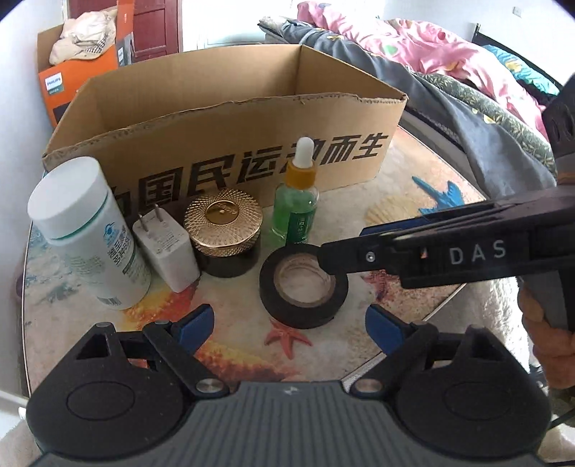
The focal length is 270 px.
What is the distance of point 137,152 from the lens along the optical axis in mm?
146

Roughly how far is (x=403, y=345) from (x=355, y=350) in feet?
0.365

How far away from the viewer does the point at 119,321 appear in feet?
0.559

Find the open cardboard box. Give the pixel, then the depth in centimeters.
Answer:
(223, 137), 17.1 centimeters

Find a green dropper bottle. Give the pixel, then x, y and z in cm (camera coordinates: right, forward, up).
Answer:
[297,199], at (0.6, 18.2, 3.1)

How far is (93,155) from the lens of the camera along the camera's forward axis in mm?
129

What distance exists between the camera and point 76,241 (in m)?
0.111

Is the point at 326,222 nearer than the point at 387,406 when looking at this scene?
No

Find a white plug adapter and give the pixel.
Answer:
(167, 243)

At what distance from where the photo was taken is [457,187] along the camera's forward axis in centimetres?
33.1

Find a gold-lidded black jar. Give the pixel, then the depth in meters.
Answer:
(225,232), 0.176 meters

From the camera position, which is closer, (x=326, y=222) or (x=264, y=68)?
(x=326, y=222)

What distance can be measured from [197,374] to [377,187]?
28.6cm

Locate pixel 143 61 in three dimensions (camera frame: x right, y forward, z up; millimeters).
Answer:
(-185, 242, 233)

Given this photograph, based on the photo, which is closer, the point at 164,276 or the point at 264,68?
the point at 164,276

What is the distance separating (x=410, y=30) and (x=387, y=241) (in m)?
1.385

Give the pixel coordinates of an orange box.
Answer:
[61, 86]

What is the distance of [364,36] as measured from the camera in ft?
2.185

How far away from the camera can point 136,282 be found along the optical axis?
170 mm

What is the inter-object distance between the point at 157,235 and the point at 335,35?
887 mm

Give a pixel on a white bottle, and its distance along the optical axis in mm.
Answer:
(90, 234), 116 mm

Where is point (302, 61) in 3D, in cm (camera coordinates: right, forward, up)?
(2.0, 33.7, 27.9)

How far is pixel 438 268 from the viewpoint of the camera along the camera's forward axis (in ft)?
0.286
